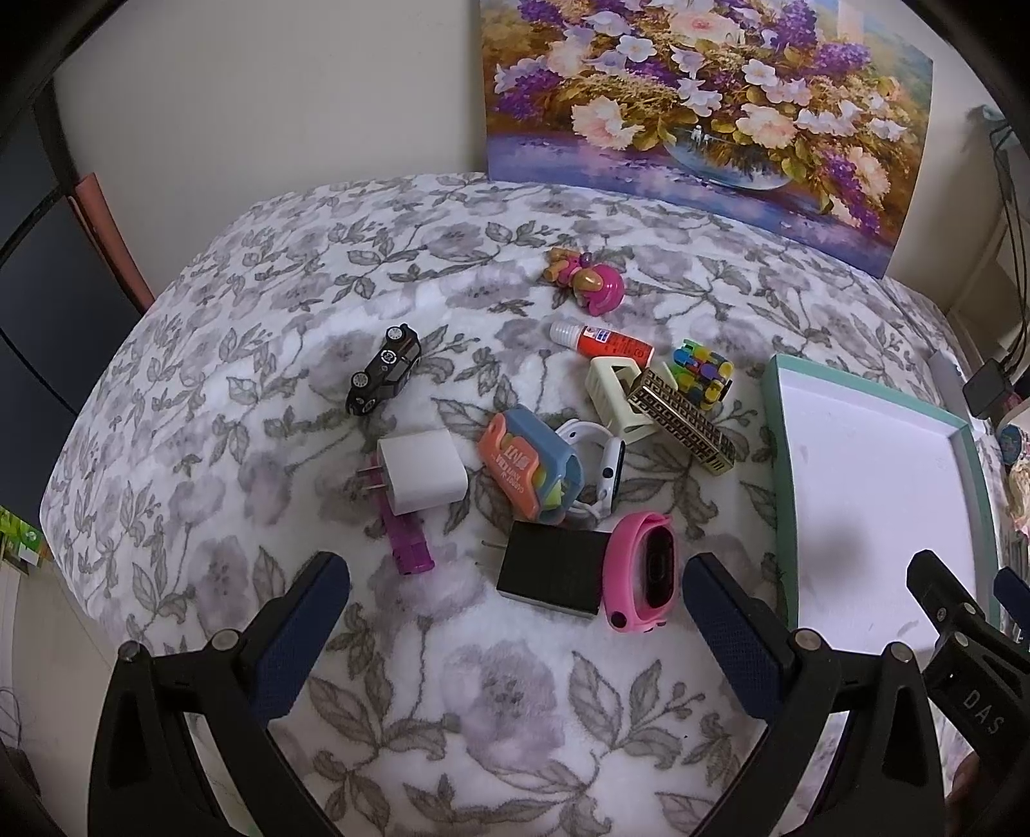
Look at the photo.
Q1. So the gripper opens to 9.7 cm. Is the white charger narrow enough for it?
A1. yep

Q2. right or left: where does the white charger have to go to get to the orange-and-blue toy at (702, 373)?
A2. right

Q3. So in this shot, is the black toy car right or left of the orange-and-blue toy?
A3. left

